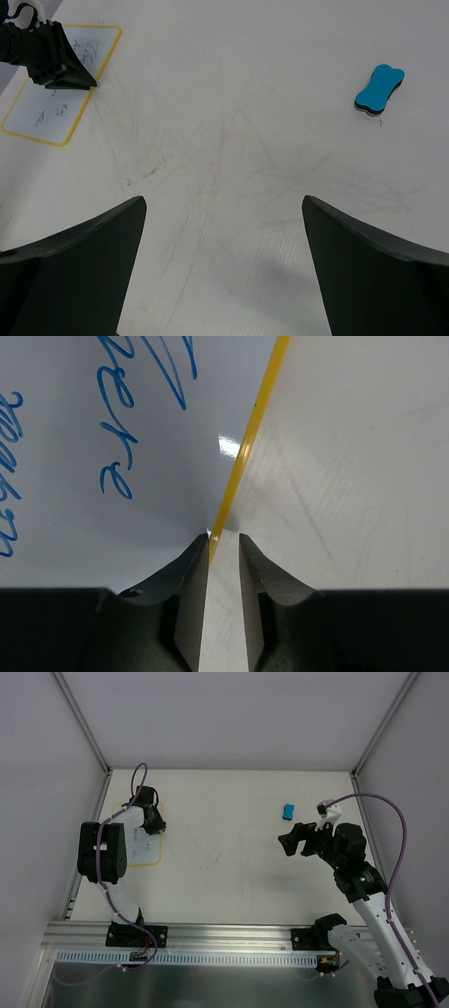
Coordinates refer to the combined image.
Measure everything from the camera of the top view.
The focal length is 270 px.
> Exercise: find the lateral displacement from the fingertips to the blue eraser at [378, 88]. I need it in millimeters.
213 mm to the right
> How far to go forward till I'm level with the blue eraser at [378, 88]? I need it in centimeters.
24.7 cm
